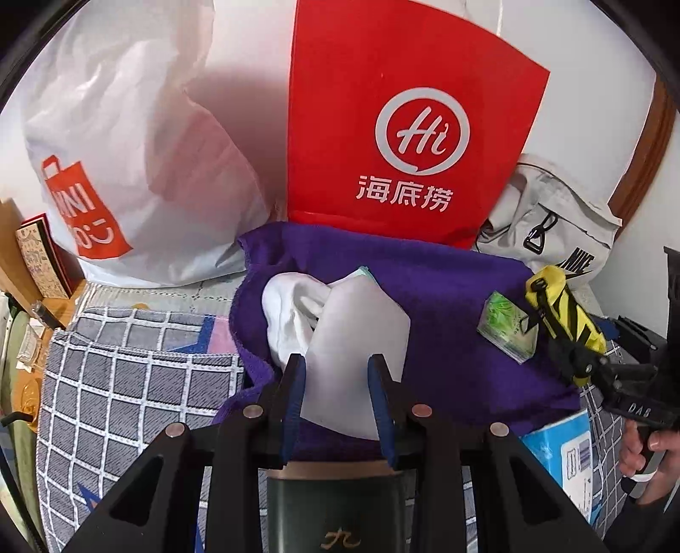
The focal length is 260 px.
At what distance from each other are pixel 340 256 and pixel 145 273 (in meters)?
0.195

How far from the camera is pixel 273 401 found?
0.085 meters

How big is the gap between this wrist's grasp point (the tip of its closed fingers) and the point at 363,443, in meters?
0.068

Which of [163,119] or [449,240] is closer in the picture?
[163,119]

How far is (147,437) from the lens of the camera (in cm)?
15.1

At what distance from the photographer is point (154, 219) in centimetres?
14.3

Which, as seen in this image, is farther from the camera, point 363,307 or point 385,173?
point 385,173

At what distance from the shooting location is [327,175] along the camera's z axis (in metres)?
0.219

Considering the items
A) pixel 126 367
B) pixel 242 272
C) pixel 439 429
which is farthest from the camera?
pixel 242 272

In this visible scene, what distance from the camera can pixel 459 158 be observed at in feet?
0.644

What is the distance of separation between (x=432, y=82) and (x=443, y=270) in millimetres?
205

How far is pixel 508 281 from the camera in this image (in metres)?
0.281

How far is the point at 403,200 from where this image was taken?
23.9 centimetres

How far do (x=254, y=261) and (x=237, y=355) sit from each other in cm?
8.2

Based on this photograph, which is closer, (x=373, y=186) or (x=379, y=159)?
(x=379, y=159)

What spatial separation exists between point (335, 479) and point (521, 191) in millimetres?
353

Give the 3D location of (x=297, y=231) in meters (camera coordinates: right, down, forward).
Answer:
(-0.038, -0.065, 0.257)

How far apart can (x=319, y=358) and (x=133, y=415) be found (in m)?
0.184

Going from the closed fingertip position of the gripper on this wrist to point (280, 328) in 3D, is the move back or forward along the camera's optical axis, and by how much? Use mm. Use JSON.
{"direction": "forward", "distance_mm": 55}

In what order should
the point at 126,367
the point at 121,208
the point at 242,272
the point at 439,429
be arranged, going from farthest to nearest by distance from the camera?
the point at 242,272 → the point at 126,367 → the point at 121,208 → the point at 439,429

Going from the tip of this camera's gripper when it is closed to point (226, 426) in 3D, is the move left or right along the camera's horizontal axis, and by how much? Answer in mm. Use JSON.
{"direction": "left", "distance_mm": 33}

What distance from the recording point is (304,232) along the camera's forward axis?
259 millimetres

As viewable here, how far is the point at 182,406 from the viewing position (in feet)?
0.572

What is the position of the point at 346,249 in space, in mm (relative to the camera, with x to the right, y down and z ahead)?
(11, -48, 267)

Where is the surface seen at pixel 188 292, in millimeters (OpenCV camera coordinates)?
(-150, -4, 236)

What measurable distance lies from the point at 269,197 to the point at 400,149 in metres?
0.143

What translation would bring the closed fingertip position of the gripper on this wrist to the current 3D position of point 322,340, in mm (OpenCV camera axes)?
(-7, -12, 2)
